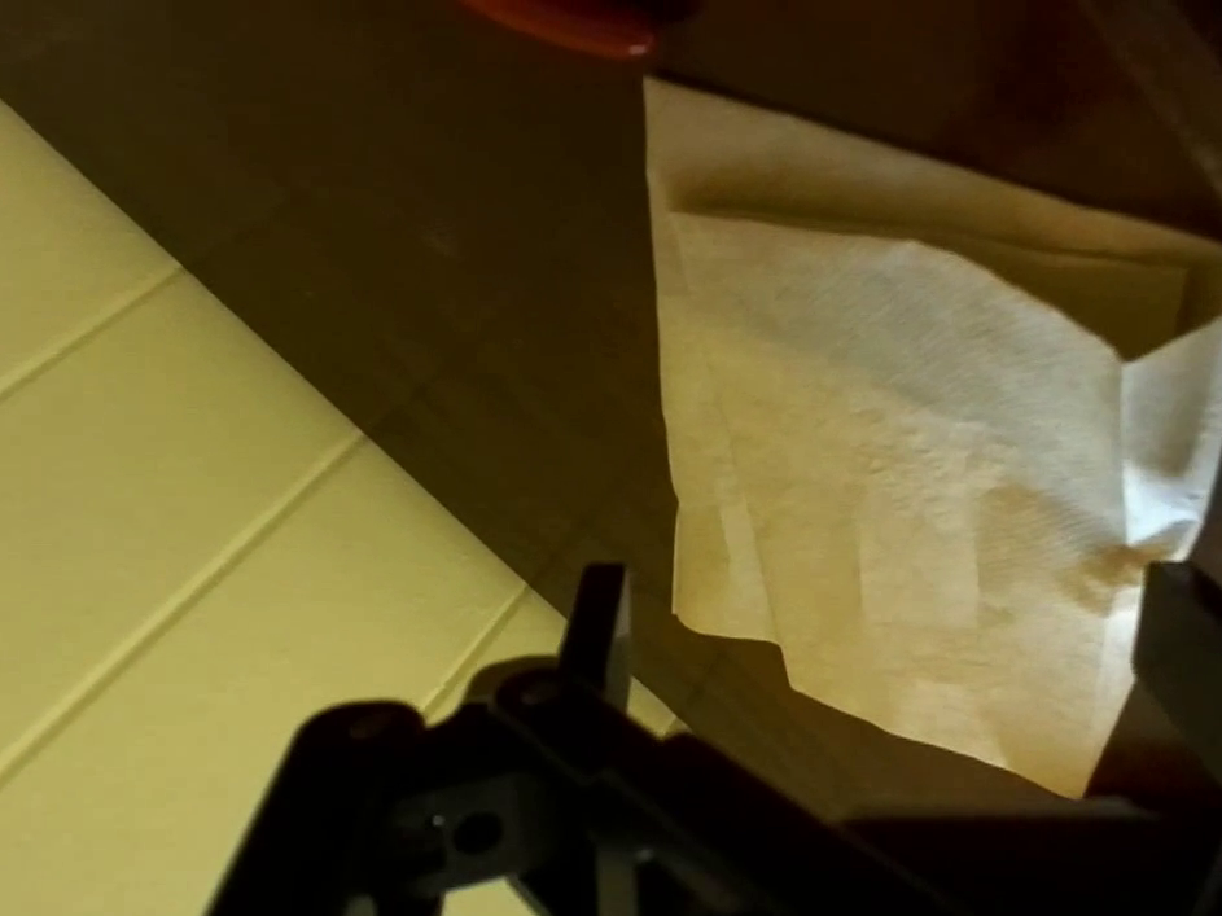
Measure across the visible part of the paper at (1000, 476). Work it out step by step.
Real size ≈ 11.0 cm
Edge pixels: (662, 376), (1193, 534)
Size in the image = √((1193 − 662)² + (534 − 376)²) = 554 px
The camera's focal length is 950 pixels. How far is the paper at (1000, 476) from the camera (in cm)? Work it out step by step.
Depth = focal length × real size ÷ size in the image = 950 × 11.0 ÷ 554 = 18.9 cm
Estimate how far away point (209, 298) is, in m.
0.32
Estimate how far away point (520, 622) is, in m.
0.36
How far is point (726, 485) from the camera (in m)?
0.23
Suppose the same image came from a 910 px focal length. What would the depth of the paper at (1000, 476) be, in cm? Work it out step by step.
Depth = focal length × real size ÷ size in the image = 910 × 11.0 ÷ 554 = 18.1 cm
